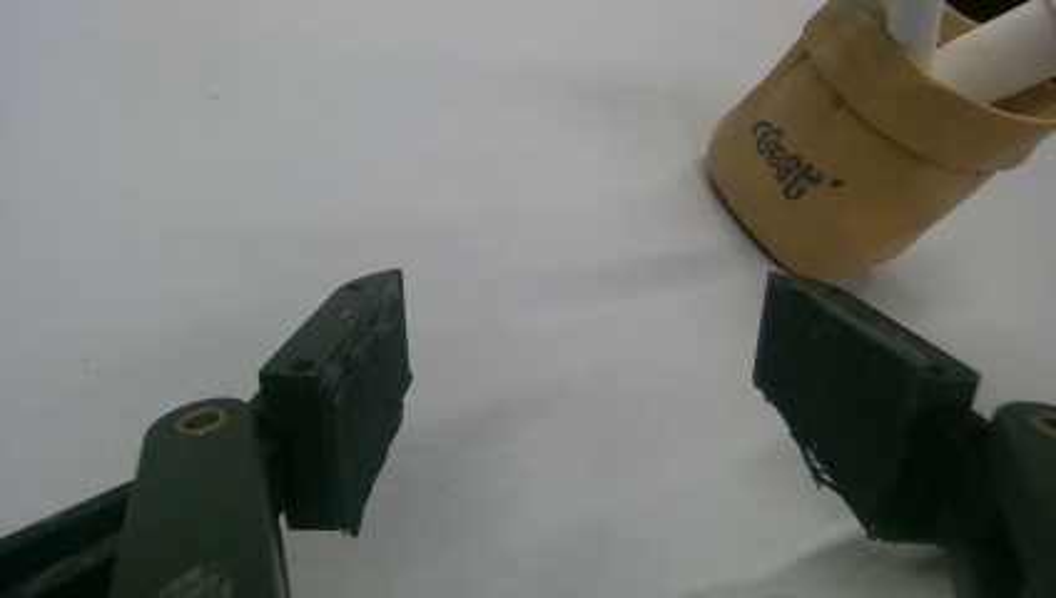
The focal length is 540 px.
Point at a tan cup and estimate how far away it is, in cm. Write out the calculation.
Position in the image: (845, 175)
Opposite edges: (792, 50), (951, 209)
Size in the image = √((951 - 792)² + (209 - 50)²) = 225 px
Physical size ≈ 7.2 cm
Distance = focal length · physical size / size in the image = 540 · 7.2 / 225 = 17.3 cm
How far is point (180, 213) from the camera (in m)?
0.147
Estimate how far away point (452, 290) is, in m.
0.157
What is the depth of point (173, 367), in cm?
12.2
